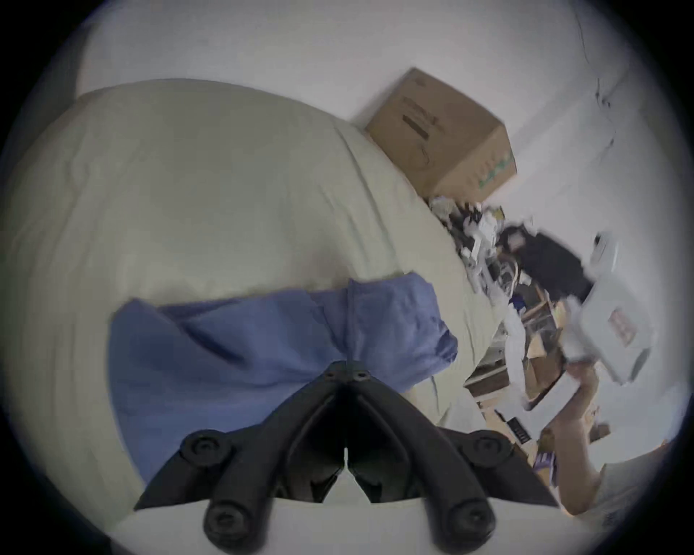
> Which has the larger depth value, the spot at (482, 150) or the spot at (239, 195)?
The spot at (482, 150)
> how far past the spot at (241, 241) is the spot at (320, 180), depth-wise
6.6 inches
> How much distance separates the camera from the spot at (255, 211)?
10.2 inches
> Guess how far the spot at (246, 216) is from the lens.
9.7 inches
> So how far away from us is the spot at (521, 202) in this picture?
79.7 inches
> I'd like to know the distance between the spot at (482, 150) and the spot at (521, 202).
94.7 inches
